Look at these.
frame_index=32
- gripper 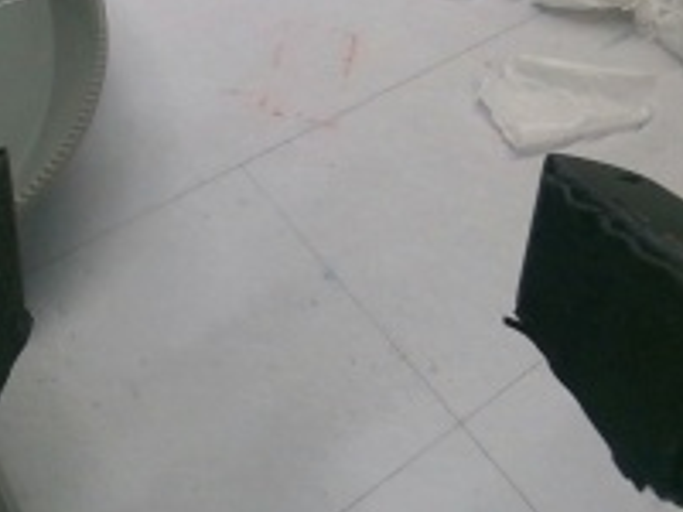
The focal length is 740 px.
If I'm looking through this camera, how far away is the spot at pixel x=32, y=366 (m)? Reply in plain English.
The distance from the camera to the spot at pixel x=32, y=366 is 0.166 m.
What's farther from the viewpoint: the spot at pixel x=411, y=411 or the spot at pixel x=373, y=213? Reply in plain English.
In terms of distance to the camera, between the spot at pixel x=411, y=411 and the spot at pixel x=373, y=213 the larger belongs to the spot at pixel x=373, y=213.
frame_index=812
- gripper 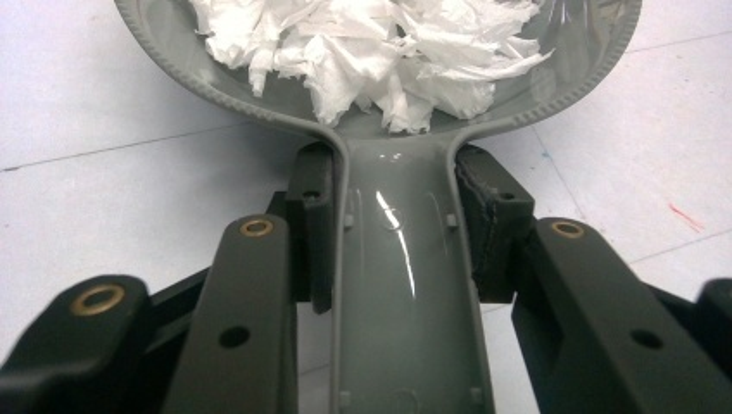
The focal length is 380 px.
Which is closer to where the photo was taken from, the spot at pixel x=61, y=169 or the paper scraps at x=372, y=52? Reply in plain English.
Between the spot at pixel x=61, y=169 and the paper scraps at x=372, y=52, the lens is nearest to the paper scraps at x=372, y=52.
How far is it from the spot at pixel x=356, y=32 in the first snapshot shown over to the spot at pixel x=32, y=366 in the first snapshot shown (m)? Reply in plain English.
The estimated distance from the spot at pixel x=32, y=366 in the first snapshot shown to the spot at pixel x=356, y=32 in the first snapshot shown is 0.150 m.
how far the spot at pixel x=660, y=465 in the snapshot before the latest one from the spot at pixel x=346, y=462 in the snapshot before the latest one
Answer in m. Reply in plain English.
A string stretched from the spot at pixel x=660, y=465 in the snapshot before the latest one to the spot at pixel x=346, y=462 in the snapshot before the latest one would measure 0.093 m.
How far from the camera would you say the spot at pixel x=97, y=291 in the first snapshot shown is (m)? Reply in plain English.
The camera's distance to the spot at pixel x=97, y=291 in the first snapshot shown comes out to 0.180 m.
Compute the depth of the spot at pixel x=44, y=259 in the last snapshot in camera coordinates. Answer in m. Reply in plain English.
The distance between the lens and the spot at pixel x=44, y=259 in the last snapshot is 0.116 m.
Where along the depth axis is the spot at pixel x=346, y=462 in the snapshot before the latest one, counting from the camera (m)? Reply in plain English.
The spot at pixel x=346, y=462 in the snapshot before the latest one is at a depth of 0.170 m.
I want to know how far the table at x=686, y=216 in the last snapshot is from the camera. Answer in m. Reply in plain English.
The table at x=686, y=216 in the last snapshot is at a depth of 0.144 m.
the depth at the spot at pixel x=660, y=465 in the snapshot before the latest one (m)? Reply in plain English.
The range from the camera to the spot at pixel x=660, y=465 in the snapshot before the latest one is 0.088 m.
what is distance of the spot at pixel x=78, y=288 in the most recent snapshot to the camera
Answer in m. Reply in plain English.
The spot at pixel x=78, y=288 in the most recent snapshot appears at a camera distance of 0.057 m.
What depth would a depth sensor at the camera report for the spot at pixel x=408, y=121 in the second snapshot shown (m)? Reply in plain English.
The spot at pixel x=408, y=121 in the second snapshot shown sits 0.111 m from the camera.
